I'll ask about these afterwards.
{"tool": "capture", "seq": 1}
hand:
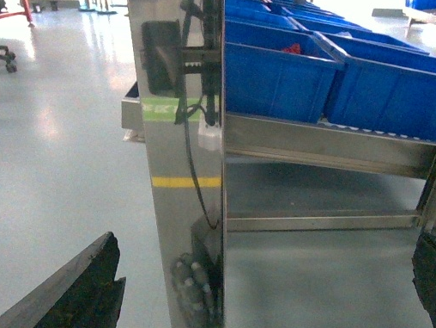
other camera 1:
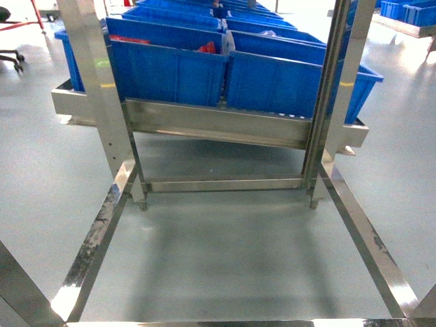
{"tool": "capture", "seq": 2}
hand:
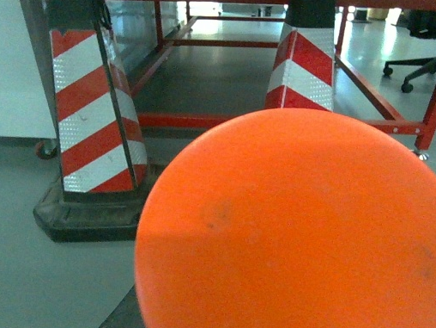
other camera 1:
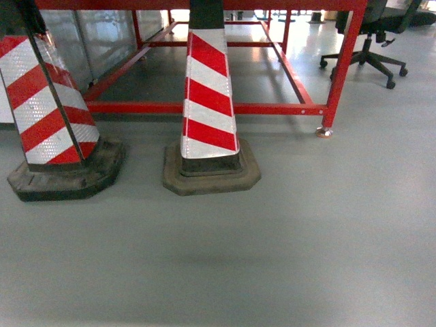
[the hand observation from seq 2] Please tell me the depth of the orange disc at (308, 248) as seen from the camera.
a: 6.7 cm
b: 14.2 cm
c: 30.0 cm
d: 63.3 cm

a

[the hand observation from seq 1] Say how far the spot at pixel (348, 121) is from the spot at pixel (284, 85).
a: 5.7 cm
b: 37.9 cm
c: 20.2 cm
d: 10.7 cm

c

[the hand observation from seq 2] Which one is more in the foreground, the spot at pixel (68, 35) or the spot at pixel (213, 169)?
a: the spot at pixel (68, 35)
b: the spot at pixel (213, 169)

b

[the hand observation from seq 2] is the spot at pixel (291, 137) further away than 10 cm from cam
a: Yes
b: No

b

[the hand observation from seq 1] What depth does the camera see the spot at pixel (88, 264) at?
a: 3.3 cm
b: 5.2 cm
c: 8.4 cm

c

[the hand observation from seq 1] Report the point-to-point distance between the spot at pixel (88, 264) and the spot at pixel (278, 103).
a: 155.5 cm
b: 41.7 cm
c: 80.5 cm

c

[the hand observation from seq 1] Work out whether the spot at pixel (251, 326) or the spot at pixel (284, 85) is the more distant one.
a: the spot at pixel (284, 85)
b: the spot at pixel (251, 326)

a

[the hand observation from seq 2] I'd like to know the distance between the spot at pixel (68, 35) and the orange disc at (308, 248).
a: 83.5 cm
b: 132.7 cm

a

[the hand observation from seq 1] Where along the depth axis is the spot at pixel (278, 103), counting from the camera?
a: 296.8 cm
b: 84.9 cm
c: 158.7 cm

b

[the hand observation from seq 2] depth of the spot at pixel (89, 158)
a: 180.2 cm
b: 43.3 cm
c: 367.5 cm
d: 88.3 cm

d

